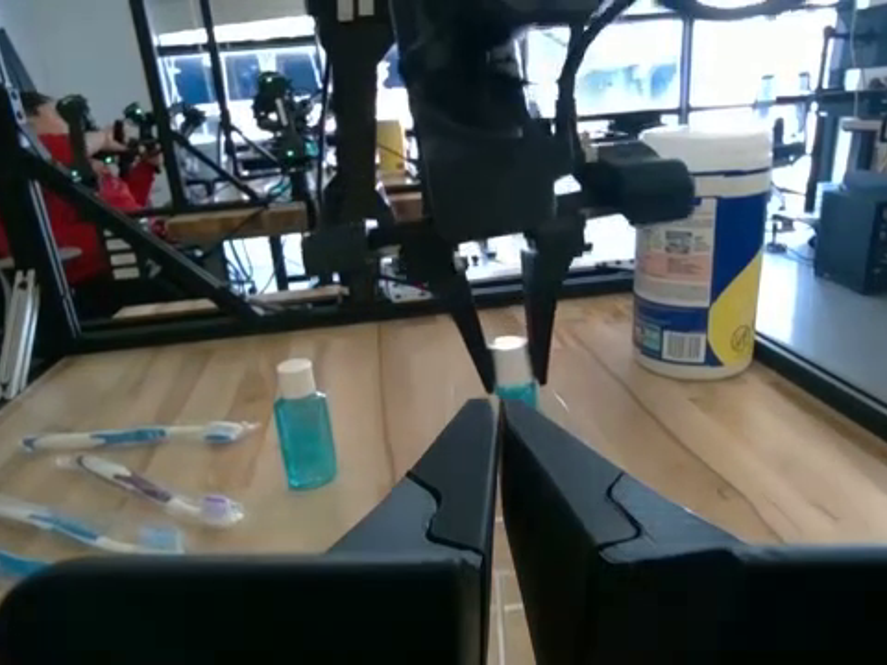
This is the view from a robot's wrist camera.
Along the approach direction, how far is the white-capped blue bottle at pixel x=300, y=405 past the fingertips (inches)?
10.2 inches

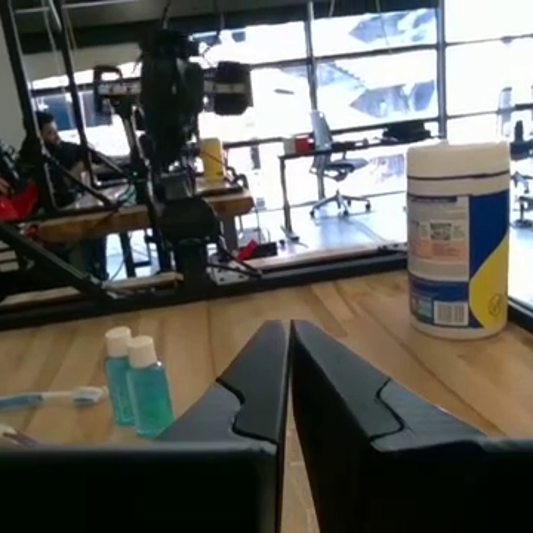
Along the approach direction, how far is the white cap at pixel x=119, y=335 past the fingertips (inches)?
11.1 inches

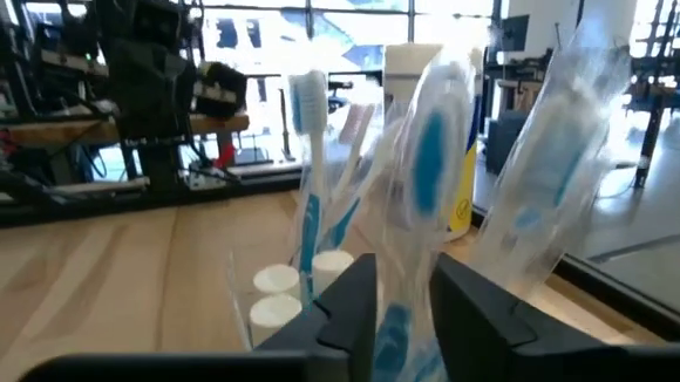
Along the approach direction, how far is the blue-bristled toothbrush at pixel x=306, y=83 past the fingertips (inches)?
3.6 inches

